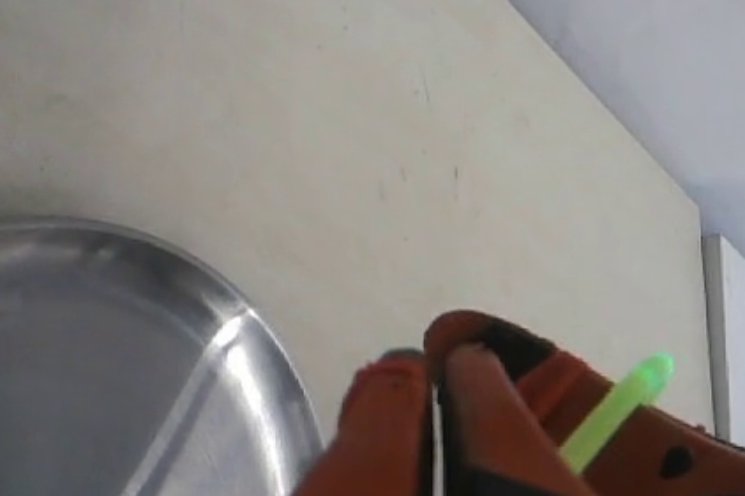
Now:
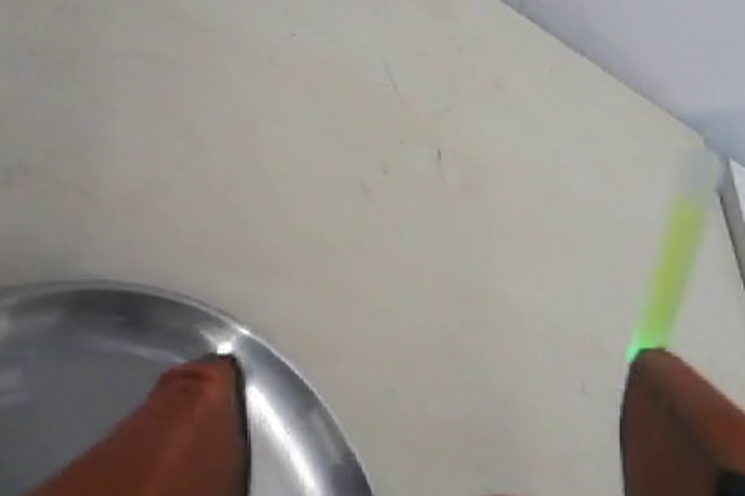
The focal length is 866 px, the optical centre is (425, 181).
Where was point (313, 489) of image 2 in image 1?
[277, 473]
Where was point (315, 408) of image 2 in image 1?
[296, 396]
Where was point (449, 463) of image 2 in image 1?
hidden
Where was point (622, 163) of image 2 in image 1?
[622, 218]
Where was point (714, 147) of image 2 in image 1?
[707, 222]
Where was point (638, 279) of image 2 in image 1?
[617, 335]
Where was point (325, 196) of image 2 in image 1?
[342, 189]
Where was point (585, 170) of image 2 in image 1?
[587, 217]
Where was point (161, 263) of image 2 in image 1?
[177, 221]
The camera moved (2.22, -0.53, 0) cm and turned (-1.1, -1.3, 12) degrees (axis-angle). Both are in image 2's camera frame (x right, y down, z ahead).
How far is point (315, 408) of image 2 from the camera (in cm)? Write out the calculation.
Same point in image 1: (296, 396)
Lens distortion: small
Without the rotation = (296, 396) rotated by (1.1, 1.3, -12) degrees = (362, 398)
Parallax in x = 362 − 315 = 47 px
Pixels from centre = 362 − 425 = -63 px
Depth = (focal length × move right − pixels from centre × move ahead) ÷ parallax = (866 × 2.22 − (-63) × 0) ÷ 47 = (1922.52 − 0) ÷ 47 = 1922.52 ÷ 47 = 40.9 cm
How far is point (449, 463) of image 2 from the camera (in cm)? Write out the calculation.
Same point in image 1: hidden, so can't triangulate
Depth by eye ≈ 48.6 cm
